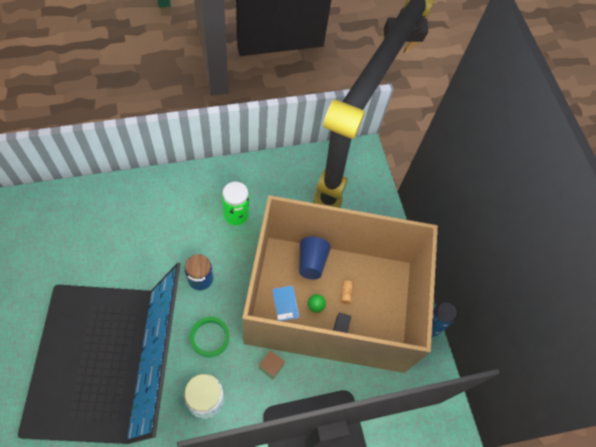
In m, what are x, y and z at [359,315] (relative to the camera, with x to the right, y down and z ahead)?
(0.157, 0.233, 1.436)

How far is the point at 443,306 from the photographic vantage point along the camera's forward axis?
1325 millimetres

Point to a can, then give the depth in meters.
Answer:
(442,317), 1.313 meters

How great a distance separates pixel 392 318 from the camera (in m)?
1.439

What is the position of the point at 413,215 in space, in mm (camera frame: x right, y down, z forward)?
(406, -28, 1984)

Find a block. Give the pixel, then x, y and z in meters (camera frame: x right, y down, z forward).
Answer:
(271, 365), at (-0.062, 0.332, 1.323)

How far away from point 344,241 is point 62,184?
774 mm

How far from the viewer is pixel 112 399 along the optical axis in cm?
129.2

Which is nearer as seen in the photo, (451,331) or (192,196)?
(192,196)

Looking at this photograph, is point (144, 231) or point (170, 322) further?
point (144, 231)

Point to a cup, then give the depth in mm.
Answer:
[313, 257], 1399 mm

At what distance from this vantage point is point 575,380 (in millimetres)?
1218

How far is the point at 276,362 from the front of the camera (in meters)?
1.327

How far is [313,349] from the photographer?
132.3 cm

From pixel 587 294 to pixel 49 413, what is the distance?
1.177 metres

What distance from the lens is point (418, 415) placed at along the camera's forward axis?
1.342 m

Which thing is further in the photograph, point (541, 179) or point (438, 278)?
point (438, 278)

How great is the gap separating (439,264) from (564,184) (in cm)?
73.0

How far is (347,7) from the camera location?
2.757 meters

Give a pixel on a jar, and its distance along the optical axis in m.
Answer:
(204, 396), 1.221 m

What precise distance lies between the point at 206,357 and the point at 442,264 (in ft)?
2.746
